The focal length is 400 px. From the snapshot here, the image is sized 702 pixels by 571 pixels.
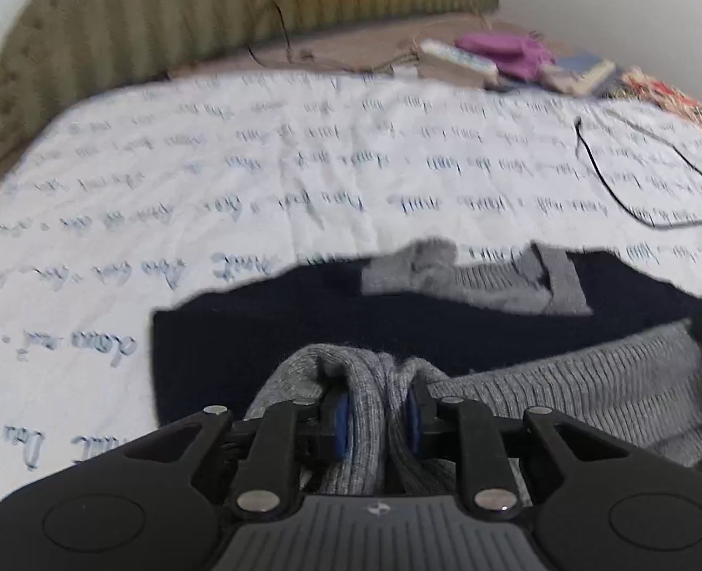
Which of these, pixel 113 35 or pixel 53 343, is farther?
pixel 113 35

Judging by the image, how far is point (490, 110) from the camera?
48.8cm

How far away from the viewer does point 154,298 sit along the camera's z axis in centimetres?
25.0

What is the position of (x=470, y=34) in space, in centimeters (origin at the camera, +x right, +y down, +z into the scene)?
(29.4, -63.7, 85.0)

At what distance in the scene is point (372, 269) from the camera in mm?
255

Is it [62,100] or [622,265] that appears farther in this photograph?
[62,100]

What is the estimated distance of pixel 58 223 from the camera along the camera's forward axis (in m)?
0.296

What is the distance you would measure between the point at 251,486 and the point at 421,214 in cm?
28.5

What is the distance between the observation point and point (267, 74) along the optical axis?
0.500m

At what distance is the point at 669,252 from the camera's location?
313mm

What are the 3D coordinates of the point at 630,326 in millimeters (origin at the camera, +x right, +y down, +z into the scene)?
(206, 31, 245)

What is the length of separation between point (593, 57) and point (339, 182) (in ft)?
4.963

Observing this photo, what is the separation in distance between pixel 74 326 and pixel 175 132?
0.272 meters

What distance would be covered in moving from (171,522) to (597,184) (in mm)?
479

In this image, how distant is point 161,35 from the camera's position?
2.054 ft

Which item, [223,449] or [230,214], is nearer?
[223,449]

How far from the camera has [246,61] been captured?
75.6cm
